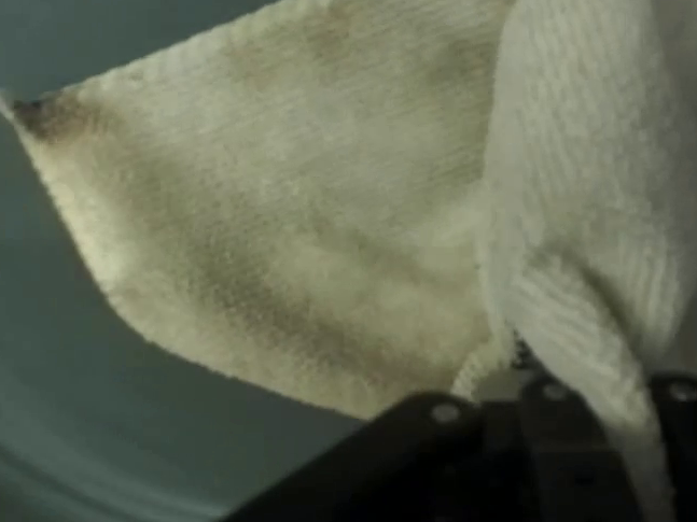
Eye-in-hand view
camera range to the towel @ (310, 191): 7.5 inches
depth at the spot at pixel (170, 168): 7.5 inches
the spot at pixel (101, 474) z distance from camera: 8.8 inches
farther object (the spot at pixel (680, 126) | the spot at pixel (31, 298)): the spot at pixel (31, 298)
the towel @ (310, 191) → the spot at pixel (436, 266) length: 1.4 inches
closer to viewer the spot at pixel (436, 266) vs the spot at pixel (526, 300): the spot at pixel (526, 300)
